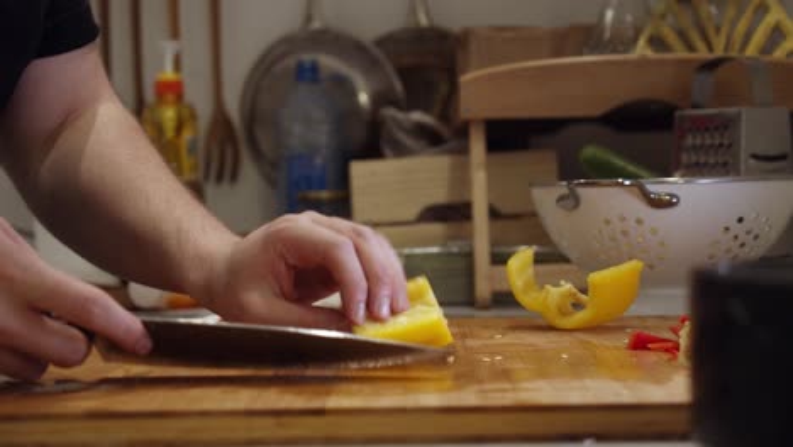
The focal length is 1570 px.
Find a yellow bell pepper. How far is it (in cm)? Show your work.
Position in the image: (573, 300)
Endpoints: (510, 286), (634, 297)
Size in pixels = sqrt((634 - 510)^2 + (297 - 286)^2) = 124 px
Actual size ≈ 9.7 cm
Depth = focal length * actual size / size in pixels = 1570 * 9.7 / 124 = 122.8 cm
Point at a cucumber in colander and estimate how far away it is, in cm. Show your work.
Position in the image: (610, 165)
Endpoints: (578, 156), (656, 176)
Size in pixels = sqrt((656 - 578)^2 + (176 - 156)^2) = 81 px
Actual size ≈ 7.8 cm
Depth = focal length * actual size / size in pixels = 1570 * 7.8 / 81 = 151.2 cm
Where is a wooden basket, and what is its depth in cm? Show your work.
Position in the image: (451, 192)
Endpoints: (353, 198), (554, 180)
Size in pixels = sqrt((554 - 353)^2 + (198 - 180)^2) = 202 px
Actual size ≈ 22.0 cm
Depth = focal length * actual size / size in pixels = 1570 * 22.0 / 202 = 171.0 cm
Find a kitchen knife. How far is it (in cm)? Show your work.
Position in the image: (261, 344)
Endpoints: (99, 341), (448, 354)
Size in pixels = sqrt((448 - 99)^2 + (354 - 341)^2) = 349 px
Actual size ≈ 22.9 cm
Depth = focal length * actual size / size in pixels = 1570 * 22.9 / 349 = 103.0 cm
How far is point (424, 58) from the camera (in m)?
1.948
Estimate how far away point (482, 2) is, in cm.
199.1
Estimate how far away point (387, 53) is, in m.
1.961
